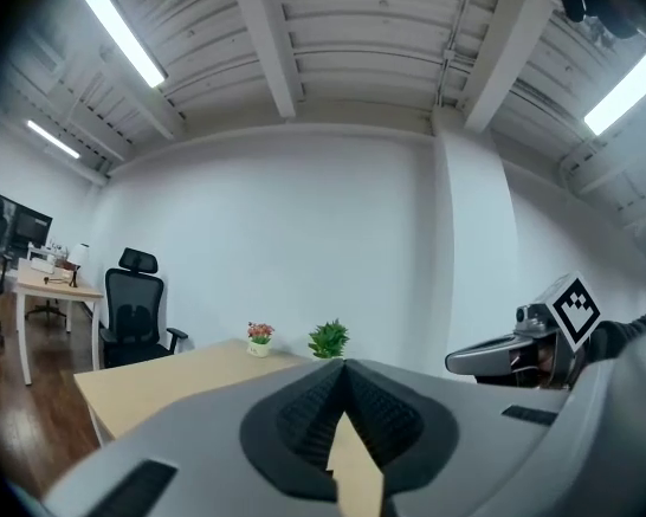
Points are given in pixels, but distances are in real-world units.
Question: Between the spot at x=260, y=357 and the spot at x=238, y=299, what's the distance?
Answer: 0.61m

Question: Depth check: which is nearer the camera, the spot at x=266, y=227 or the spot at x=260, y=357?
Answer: the spot at x=260, y=357

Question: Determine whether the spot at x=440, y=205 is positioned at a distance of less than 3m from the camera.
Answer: yes

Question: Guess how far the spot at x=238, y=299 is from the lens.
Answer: 1.54m

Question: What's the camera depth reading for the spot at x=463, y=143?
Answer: 1.23m

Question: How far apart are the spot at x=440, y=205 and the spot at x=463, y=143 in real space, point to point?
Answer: 0.69m

